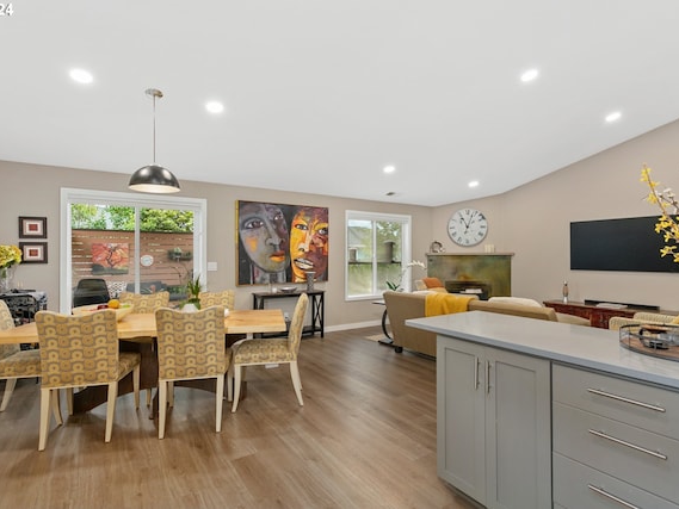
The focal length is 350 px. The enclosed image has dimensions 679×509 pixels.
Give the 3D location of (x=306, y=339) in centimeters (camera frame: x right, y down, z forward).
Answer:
(-54, 137, 570)

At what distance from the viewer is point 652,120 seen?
173 inches

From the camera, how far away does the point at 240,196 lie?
17.9 feet

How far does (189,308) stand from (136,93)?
6.29 ft

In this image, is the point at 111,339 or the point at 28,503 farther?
the point at 111,339

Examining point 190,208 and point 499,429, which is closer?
point 499,429

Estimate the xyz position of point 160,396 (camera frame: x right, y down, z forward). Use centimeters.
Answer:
(-134, 106, 264)

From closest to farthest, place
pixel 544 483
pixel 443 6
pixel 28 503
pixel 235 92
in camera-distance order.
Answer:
pixel 544 483
pixel 28 503
pixel 443 6
pixel 235 92

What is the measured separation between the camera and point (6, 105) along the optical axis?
3113mm

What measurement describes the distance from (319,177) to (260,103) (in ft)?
6.74

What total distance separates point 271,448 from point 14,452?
1740mm

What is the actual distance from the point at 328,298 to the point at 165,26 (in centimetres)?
468

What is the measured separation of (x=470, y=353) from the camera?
1846mm

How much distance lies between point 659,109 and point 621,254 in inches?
75.1

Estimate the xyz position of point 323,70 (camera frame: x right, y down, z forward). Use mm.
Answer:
(-131, -1543, 2957)

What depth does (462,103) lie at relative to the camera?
3.60m

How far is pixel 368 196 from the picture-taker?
21.2 feet

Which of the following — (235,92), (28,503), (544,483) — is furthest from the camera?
(235,92)

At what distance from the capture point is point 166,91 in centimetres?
306

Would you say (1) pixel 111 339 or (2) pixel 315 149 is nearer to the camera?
(1) pixel 111 339

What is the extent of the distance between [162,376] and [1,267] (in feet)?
8.26

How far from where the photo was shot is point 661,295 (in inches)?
180

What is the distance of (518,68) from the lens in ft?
10.1
